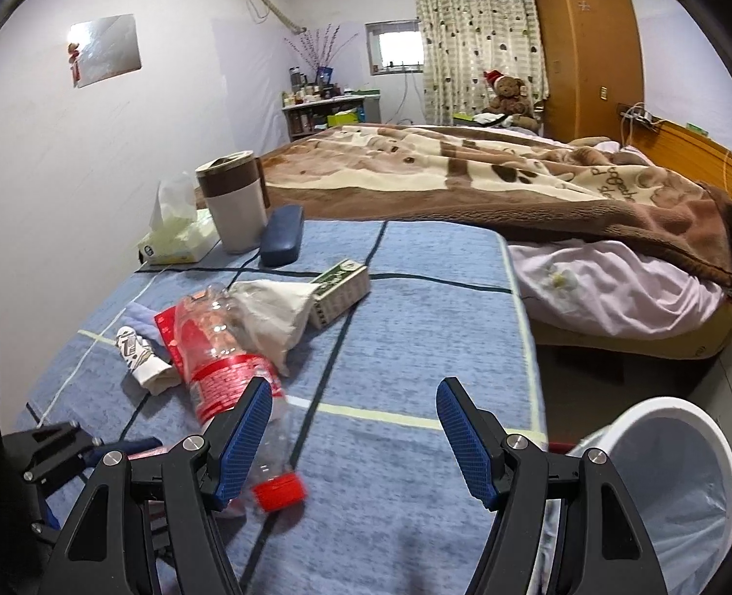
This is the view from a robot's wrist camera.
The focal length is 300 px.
the surface at (370,140) depth (mm) = 1113
the surface at (488,501) distance to camera (mm) = 61
depth of the surface at (354,397) (mm) = 205
which farther the surface at (330,78) vs the surface at (543,155) = surface at (330,78)
